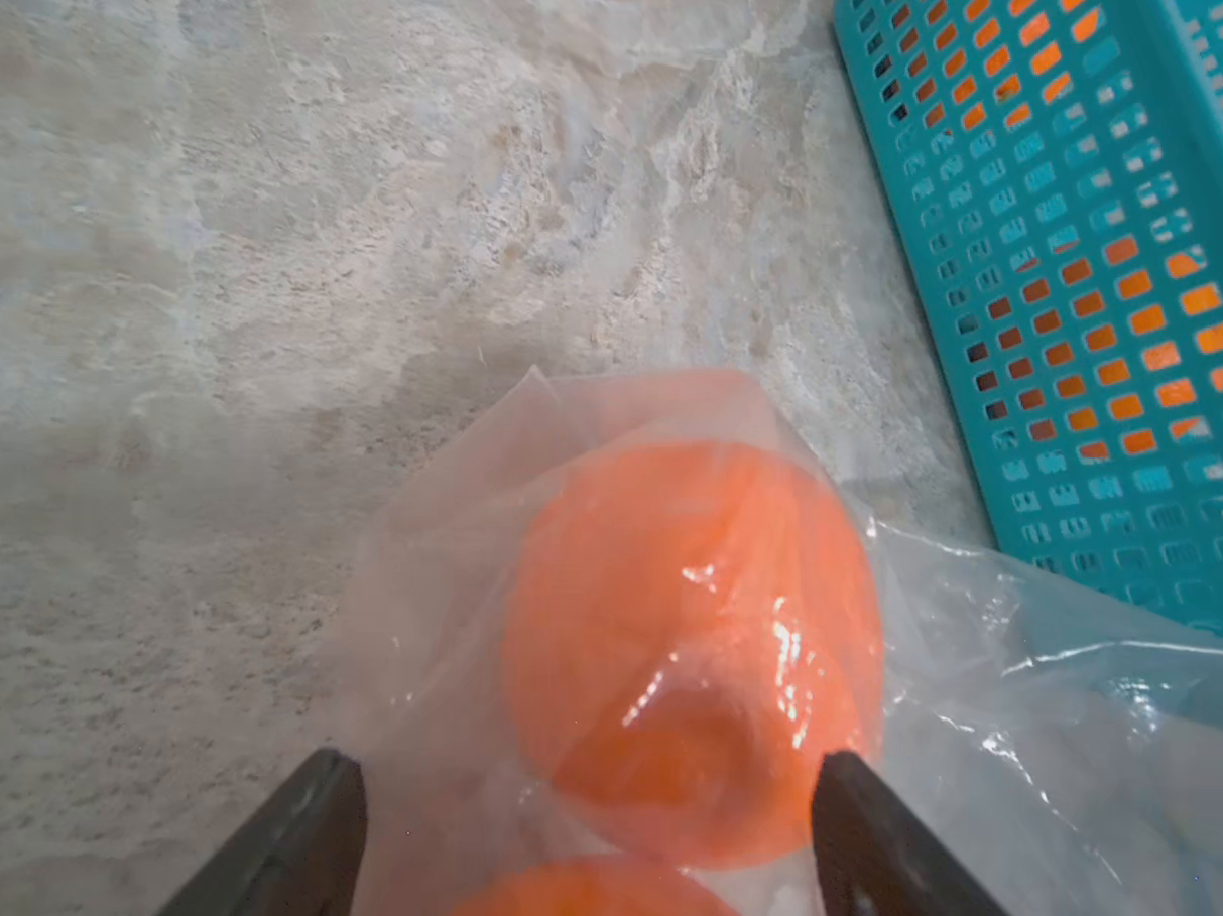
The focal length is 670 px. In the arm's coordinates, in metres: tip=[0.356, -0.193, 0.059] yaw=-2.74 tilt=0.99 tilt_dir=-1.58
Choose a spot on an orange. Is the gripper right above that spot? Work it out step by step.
Orange: at (692, 644)
Spot straight below the gripper: (464, 755)
Gap right in the image ≈ 0.017 m
Gap up in the image ≈ 0.017 m
Image right, in the arm's axes = (cos(yaw), sin(yaw)) = (cos(-2.74), sin(-2.74)) = (-0.920, -0.391)
Image up, in the arm's axes = (-sin(yaw), cos(yaw)) = (0.391, -0.920)
Move = gap right * image right + gap up * image up = 0.017 * (-0.920, -0.391) + 0.017 * (0.391, -0.920) = (-0.009, -0.022) m
New position = tip + move = (0.356, -0.193) + (-0.009, -0.022) = (0.347, -0.215) m
Length of the move = sqrt((-0.009)^2 + (-0.022)^2) = 0.024 m
Lined up (within 0.02 m)? 0.024 >= 0.02, so no
